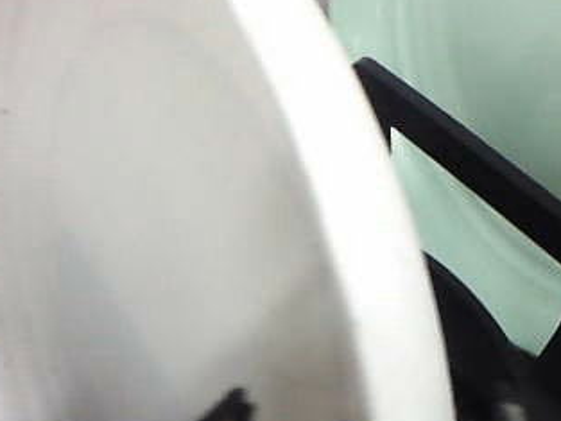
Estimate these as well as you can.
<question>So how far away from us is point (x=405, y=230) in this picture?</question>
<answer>9.0 cm</answer>
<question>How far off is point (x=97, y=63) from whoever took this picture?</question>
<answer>18.2 cm</answer>
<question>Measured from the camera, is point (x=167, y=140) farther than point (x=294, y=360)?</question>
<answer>Yes</answer>
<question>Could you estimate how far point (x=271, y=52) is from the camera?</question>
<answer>8.8 cm</answer>
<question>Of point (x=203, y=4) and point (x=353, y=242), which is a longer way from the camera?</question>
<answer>Point (x=203, y=4)</answer>
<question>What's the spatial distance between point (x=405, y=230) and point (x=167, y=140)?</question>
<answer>8.4 cm</answer>
